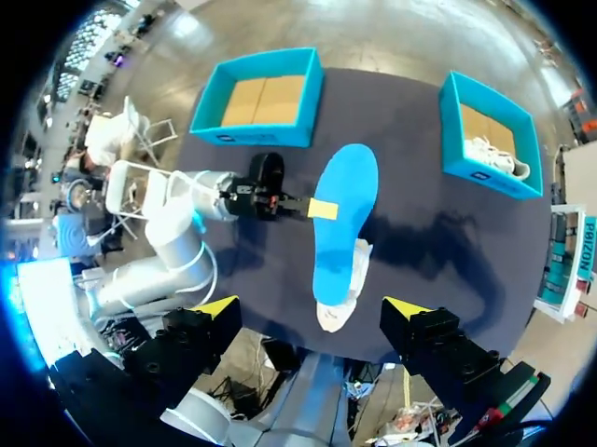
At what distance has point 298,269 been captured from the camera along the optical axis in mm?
576

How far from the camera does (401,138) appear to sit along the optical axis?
1.618 ft

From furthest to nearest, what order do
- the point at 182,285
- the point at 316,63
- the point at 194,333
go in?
the point at 316,63 → the point at 182,285 → the point at 194,333

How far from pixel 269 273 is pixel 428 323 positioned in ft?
1.869

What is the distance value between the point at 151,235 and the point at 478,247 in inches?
32.83

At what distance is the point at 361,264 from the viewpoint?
0.456 metres

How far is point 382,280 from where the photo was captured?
525 millimetres

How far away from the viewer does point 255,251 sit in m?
0.605

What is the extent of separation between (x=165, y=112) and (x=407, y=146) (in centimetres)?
285.5

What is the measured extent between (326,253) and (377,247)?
285 millimetres

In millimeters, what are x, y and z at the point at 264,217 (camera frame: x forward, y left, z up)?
(297, 73, 18)

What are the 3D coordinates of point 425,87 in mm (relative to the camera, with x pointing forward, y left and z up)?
(456, -392, 489)

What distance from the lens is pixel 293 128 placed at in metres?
0.427

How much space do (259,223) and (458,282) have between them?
0.658 m

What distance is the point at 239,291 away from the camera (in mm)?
627

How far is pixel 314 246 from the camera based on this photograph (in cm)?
56.2

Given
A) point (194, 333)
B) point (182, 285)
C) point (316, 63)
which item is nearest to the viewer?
point (194, 333)

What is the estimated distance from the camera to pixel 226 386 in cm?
149.1

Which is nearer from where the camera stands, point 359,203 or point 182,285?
point 359,203

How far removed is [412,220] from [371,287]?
0.225m

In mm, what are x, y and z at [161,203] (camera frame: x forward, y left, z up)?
(1124, 1097, 188)

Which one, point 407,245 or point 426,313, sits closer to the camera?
point 426,313

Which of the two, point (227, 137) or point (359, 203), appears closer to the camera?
point (359, 203)
